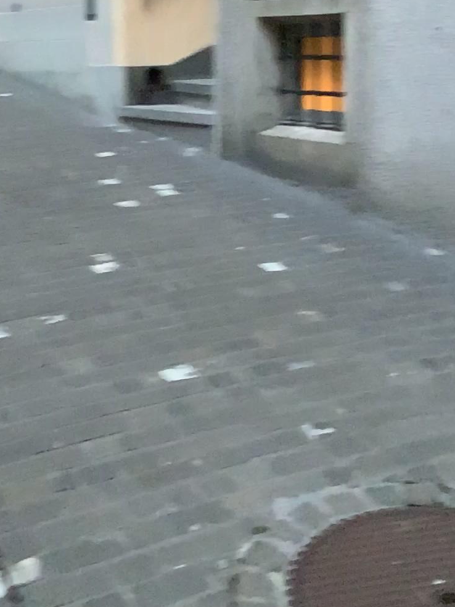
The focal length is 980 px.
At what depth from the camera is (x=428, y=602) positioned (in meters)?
2.24

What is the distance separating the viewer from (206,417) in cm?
302

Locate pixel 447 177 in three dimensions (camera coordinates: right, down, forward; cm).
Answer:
(106, -60, 466)

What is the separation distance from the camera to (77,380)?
3246mm

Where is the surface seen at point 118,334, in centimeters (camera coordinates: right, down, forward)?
(-39, 11, 360)

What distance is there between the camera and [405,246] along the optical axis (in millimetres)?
4622

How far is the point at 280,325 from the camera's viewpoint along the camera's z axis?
3.70 m

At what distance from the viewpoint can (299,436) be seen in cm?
293

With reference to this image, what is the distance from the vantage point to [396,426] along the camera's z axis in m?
3.00

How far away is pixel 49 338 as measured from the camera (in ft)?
11.6

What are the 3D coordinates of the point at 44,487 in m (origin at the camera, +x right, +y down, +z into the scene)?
(-0.47, 0.47, 2.65)

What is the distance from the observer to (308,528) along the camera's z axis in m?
2.50
